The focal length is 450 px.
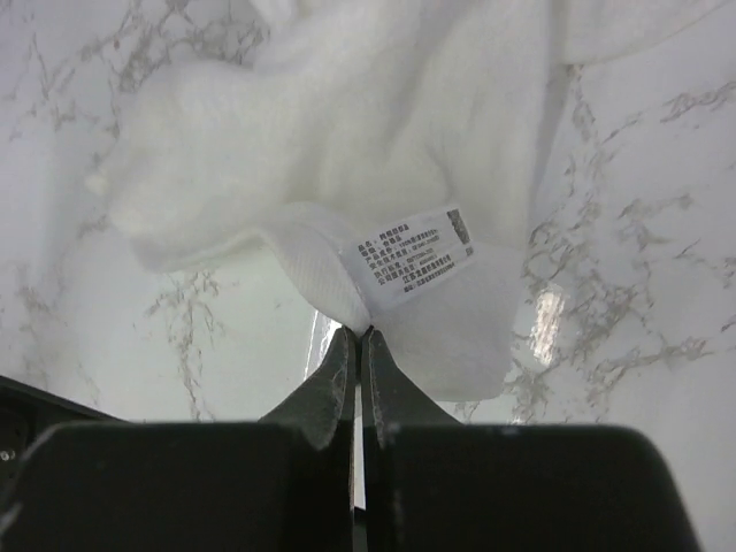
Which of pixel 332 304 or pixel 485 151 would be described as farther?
pixel 485 151

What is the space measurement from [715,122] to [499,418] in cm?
20.9

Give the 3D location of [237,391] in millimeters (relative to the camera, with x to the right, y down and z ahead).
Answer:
(-96, 86, 336)

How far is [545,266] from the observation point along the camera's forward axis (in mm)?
272

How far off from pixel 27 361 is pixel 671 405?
495 millimetres

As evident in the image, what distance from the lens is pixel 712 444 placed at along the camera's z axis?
25.2 centimetres

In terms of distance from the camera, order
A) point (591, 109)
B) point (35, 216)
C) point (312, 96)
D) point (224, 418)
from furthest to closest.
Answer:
1. point (35, 216)
2. point (224, 418)
3. point (591, 109)
4. point (312, 96)

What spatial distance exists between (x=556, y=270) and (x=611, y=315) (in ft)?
0.133

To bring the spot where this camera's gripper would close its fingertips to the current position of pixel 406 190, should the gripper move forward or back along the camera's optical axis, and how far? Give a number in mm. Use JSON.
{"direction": "forward", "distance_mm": 128}

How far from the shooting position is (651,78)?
0.252 metres

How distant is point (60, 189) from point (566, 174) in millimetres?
391

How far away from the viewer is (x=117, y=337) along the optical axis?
1.196 feet

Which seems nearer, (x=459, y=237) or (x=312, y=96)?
(x=459, y=237)

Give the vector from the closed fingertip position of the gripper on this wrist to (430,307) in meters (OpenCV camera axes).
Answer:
(0.026, -0.009, 0.017)

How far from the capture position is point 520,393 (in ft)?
0.918

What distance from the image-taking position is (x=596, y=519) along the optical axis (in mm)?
30

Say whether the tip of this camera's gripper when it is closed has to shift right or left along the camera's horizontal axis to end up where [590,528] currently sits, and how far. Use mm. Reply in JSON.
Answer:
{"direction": "right", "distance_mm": 17}

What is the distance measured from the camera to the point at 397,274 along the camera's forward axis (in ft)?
0.500

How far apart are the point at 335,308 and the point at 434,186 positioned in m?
0.154

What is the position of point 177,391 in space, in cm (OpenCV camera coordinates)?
(-14.8, 9.0, 35.1)

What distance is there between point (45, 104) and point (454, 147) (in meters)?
0.346

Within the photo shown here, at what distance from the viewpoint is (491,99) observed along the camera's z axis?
0.249 metres

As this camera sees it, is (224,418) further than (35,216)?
No

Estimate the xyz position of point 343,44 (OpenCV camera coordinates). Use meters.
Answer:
(-0.012, -0.118, 0.226)

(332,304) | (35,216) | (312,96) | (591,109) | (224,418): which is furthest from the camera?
(35,216)

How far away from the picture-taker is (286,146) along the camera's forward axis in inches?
10.16

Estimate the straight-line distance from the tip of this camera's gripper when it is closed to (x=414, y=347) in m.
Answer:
0.024
